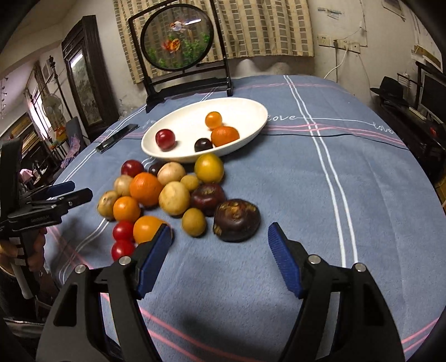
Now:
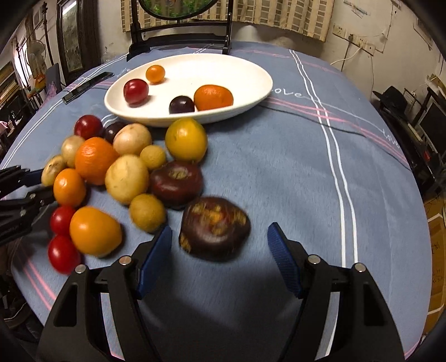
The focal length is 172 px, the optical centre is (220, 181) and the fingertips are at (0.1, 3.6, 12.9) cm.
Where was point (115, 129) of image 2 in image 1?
[156, 167]
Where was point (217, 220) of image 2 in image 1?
[236, 210]
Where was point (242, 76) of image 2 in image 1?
[244, 113]
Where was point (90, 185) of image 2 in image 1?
[143, 207]
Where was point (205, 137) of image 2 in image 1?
[222, 164]
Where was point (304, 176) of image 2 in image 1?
[299, 178]
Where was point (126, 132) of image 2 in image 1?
[166, 168]
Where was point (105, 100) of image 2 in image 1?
[142, 147]
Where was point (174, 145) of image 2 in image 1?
[201, 173]
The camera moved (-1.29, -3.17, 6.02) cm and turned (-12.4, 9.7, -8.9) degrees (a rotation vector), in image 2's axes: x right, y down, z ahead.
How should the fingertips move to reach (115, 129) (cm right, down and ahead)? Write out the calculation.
Match in image 1: (156, 167)
Lens distortion: too large to triangulate
Estimated depth ≈ 15.5 cm
Right of the camera ≈ -11.5 cm
Down from the camera ≈ -5.7 cm
From the fingertips = (right, down, depth) − fingertips = (-11.5, -5.7, 15.5) − (0.1, 3.6, 12.9) = (-11.6, -9.3, 2.6) cm
If I closed now, would that point be between the fingertips? no
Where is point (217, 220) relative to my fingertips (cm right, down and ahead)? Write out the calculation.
Match in image 1: (236, 210)
Lens distortion: small
With the camera's turn undone = (236, 210) rotated by (12.4, -9.7, 8.9) degrees = (205, 172)
Shift in y = 172 − 220 = -48 px
Pixels from centre = 172 − 181 = -9 px
Depth = (focal length × move down − pixels from centre × move ahead) / shift = (172 × (-3.17) − (-9) × 6.02) / (-48) = (-545.24 − (-54.18)) / (-48) = -491.06 / (-48) = 10.2 cm
Right of the camera = (x − centre x) × depth / focal length = (217 − 220) × 10.2 / 172 = -0.2 cm
Down from the camera = (y − centre y) × depth / focal length = (220 − 181) × 10.2 / 172 = 2.3 cm
From the fingertips = (right, down, depth) − fingertips = (-0.2, 2.3, 10.2) − (0.1, 3.6, 12.9) = (-0.3, -1.3, -2.7) cm
If I closed now, would that point be between the fingertips? no
